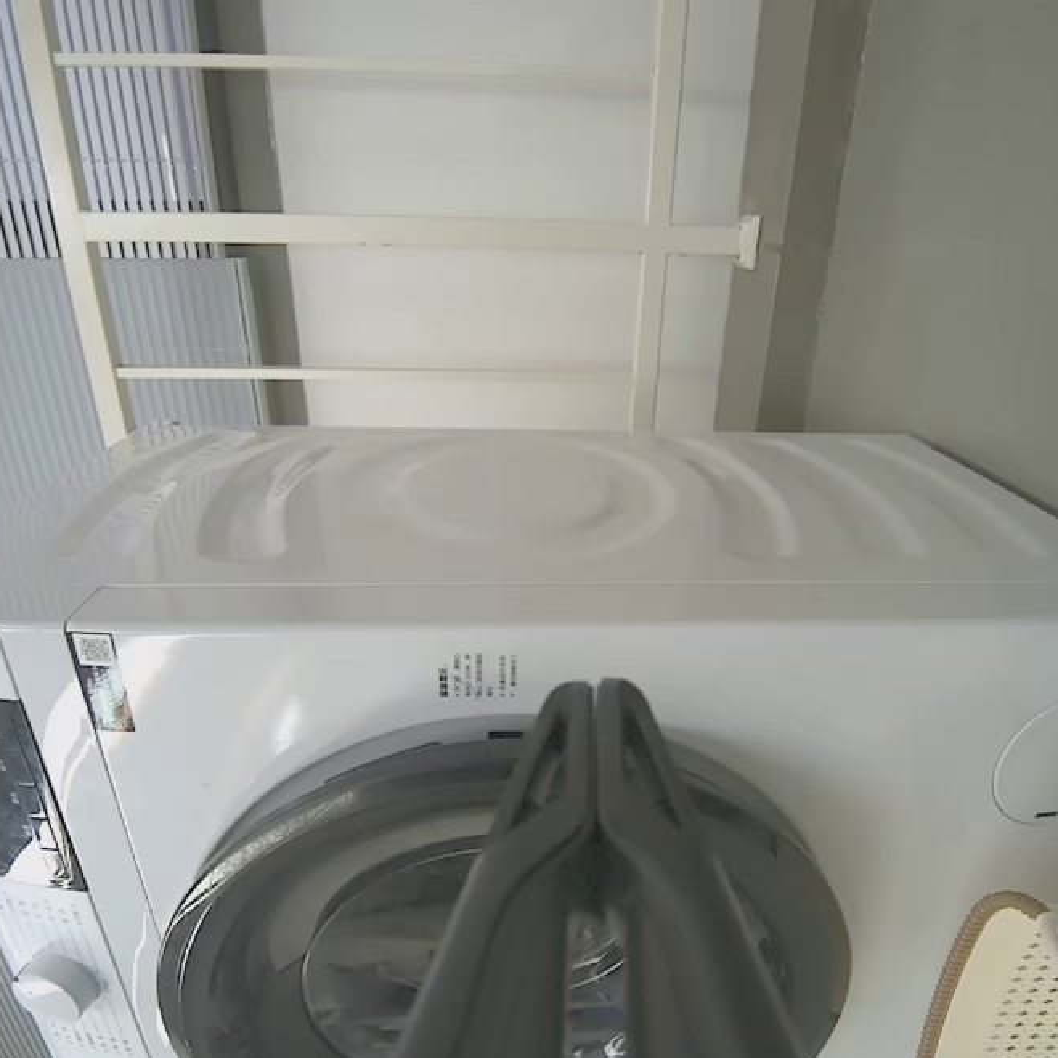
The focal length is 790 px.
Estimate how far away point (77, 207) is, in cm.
87.1
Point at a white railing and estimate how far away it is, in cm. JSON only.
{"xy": [654, 238], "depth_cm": 105.4}
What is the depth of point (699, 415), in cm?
119.5
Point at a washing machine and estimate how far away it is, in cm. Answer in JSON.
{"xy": [225, 668], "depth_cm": 40.3}
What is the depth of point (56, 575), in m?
0.43
